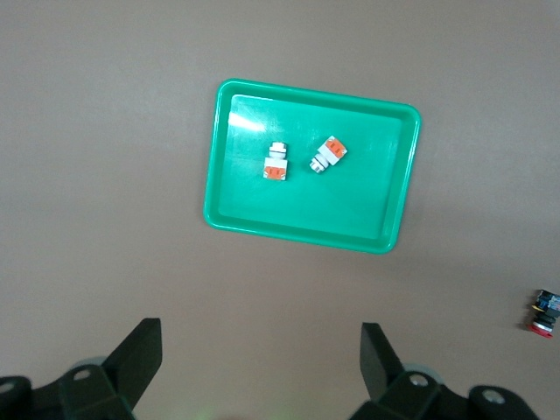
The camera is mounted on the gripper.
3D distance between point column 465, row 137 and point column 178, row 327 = 63 cm.
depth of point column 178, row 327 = 65 cm.
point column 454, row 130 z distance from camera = 57 cm.
